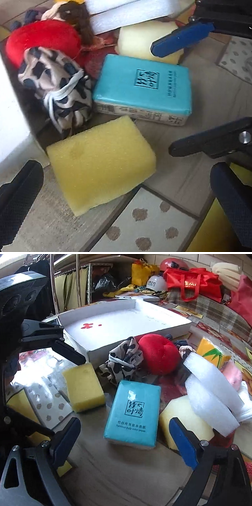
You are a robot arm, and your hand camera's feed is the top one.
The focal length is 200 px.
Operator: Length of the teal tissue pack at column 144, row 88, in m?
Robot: Best guess, 0.079 meters.
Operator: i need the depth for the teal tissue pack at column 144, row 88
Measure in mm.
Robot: That's 163 millimeters.
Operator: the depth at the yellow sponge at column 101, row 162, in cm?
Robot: 12.2 centimeters, roughly.
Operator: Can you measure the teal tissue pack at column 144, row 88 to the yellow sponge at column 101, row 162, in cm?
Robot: Around 7.1 centimeters.
